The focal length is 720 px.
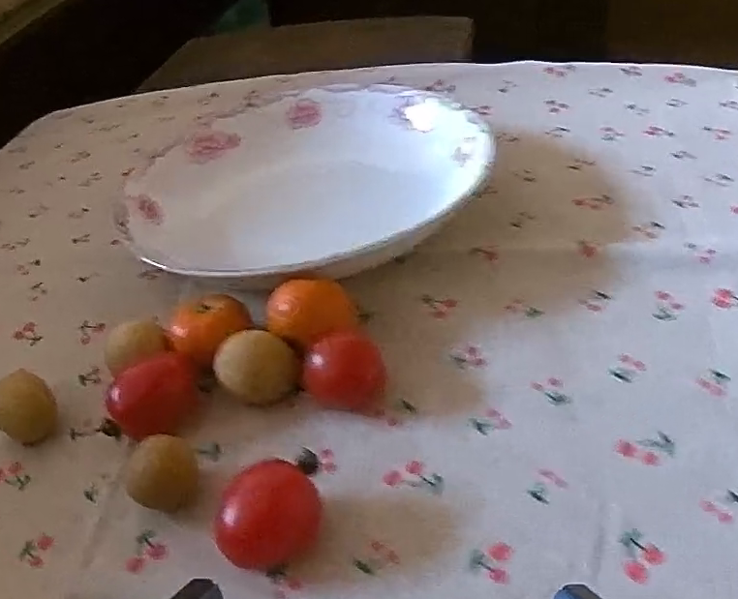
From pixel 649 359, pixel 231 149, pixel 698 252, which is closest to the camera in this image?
pixel 649 359

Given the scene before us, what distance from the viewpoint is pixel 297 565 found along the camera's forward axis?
0.695 ft

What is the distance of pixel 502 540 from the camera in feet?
0.689

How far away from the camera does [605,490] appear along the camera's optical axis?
21.8 centimetres

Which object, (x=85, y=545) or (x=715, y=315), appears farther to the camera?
(x=715, y=315)

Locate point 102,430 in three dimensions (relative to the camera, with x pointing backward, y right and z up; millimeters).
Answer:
(-255, -101, -46)

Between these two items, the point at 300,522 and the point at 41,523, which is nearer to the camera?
the point at 300,522

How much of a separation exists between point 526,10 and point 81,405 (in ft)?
3.240

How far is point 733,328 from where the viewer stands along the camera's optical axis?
26.4 centimetres

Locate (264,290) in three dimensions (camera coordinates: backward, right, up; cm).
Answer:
(-31.5, -4.6, 0.4)

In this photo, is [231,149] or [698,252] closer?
[698,252]

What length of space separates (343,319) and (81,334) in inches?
5.25

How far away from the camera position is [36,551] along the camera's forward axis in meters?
0.227

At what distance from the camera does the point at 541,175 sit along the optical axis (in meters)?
0.369

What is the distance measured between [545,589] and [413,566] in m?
0.041

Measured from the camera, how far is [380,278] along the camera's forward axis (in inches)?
12.36

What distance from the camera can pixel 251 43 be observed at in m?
0.635

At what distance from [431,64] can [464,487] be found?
1.156 feet

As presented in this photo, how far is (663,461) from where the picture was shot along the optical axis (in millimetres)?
223

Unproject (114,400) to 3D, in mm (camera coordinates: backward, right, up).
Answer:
(-253, -94, -35)

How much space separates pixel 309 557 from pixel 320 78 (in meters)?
0.377

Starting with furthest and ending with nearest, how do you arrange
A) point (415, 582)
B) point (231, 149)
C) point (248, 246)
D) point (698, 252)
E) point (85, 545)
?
1. point (231, 149)
2. point (248, 246)
3. point (698, 252)
4. point (85, 545)
5. point (415, 582)

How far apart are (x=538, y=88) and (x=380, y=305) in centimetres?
23.1
